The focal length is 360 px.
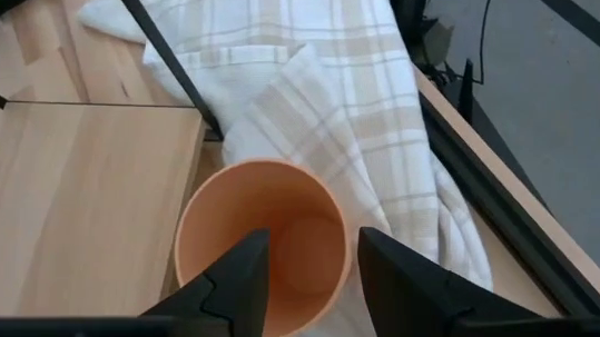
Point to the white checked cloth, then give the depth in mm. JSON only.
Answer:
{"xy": [321, 99], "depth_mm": 262}

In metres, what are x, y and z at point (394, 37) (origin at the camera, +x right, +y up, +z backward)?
(0.078, 0.109, -0.303)

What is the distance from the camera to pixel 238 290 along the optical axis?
2.56 inches

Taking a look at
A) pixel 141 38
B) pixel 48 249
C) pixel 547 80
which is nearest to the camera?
pixel 48 249

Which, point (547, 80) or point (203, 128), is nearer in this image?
point (203, 128)

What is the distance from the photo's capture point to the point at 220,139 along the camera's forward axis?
1.011 ft

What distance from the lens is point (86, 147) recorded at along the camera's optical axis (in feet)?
0.961

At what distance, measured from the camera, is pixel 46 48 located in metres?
0.400

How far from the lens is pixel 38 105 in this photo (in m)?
0.313

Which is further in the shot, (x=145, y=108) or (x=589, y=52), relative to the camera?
(x=589, y=52)

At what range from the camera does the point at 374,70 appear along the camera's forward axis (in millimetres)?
288

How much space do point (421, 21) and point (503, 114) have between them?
1.297 ft

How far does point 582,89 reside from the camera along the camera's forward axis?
1.150 m

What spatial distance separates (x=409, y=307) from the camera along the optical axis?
0.251 ft

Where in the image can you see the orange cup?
(305, 249)

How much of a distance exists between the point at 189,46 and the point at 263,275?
276 mm

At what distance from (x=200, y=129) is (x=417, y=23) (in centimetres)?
94.3

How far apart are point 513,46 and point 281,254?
1.311 metres

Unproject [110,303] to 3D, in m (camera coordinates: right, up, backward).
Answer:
(-0.134, -0.095, -0.244)
